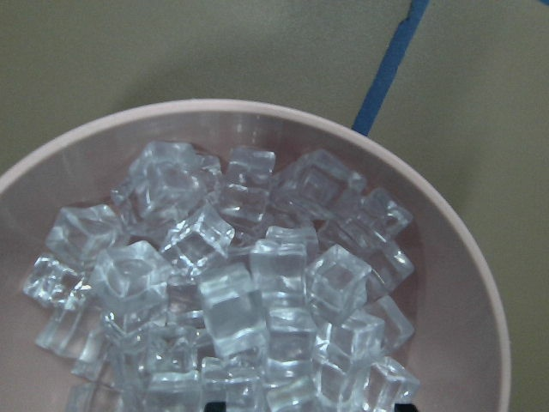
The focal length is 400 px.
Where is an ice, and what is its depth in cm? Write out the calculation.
Position in the image: (336, 276)
Opposite edges: (310, 306), (364, 261)
Apparent span = √((364 − 310)² + (306 − 261)²) = 70 px
Physical span ≈ 2.9 cm
Distance = focal length × physical span ÷ apparent span = 400 × 2.9 ÷ 70 = 16.6 cm
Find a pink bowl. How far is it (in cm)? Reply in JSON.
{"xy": [458, 352], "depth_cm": 15.8}
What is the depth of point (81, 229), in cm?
16.2
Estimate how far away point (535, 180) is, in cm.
23.0
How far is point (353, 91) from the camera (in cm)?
21.7
